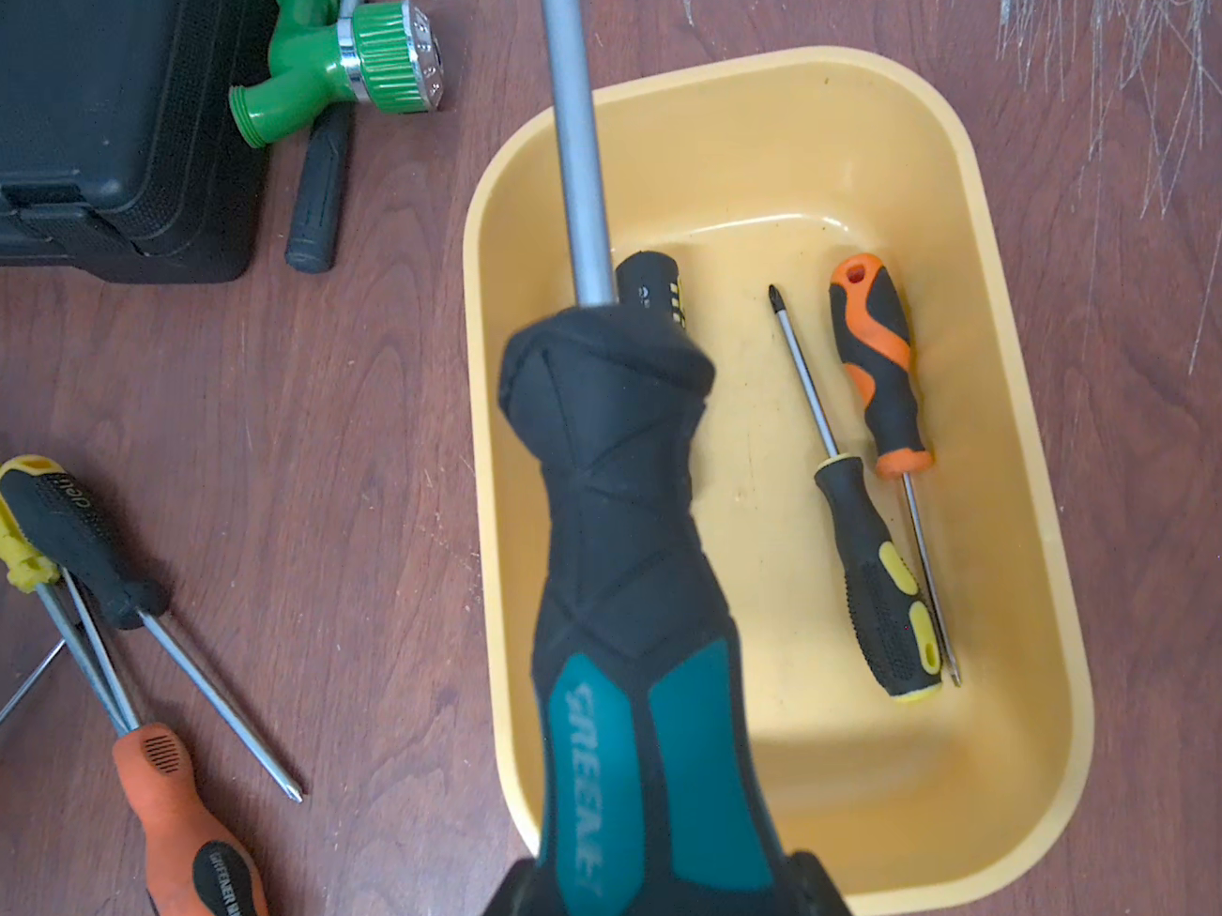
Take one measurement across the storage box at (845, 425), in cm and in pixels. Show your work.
True size ≈ 24.2 cm
Edge pixels: (762, 57), (955, 903)
Size in pixels = √((955 - 762)² + (903 - 57)²) = 868 px
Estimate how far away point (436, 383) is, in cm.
27.4
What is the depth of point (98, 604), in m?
0.273
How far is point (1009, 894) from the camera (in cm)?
22.2
